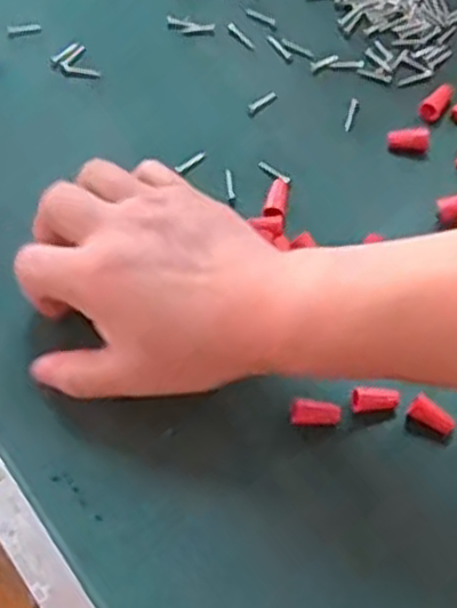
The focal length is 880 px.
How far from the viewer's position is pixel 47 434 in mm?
424

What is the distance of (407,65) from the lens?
0.52 m

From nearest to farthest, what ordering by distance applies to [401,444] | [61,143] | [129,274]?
[129,274], [401,444], [61,143]

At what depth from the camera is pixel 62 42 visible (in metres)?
0.52

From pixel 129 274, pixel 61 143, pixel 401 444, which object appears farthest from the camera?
pixel 61 143

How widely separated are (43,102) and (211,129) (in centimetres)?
9.9

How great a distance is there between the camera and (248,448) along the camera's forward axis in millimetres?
428

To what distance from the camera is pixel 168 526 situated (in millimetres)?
412

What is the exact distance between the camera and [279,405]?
434 millimetres

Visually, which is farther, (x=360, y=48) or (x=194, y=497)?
(x=360, y=48)

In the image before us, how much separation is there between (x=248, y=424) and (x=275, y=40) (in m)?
0.24

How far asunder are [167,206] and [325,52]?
0.17 meters

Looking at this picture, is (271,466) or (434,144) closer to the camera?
(271,466)

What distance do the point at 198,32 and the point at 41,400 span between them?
0.792 ft

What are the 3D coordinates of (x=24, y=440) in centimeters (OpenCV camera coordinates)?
(-9.9, 6.6, 42.2)

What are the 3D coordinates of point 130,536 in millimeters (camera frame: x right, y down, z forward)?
(-46, 109, 408)

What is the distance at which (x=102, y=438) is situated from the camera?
0.43m

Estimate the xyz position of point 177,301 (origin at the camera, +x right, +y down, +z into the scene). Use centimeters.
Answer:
(-2.2, -0.1, 38.4)

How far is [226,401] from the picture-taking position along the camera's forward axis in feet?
1.42

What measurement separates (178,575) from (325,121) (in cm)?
26.0

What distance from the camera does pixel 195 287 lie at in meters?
0.38

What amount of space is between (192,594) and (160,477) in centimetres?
5.6
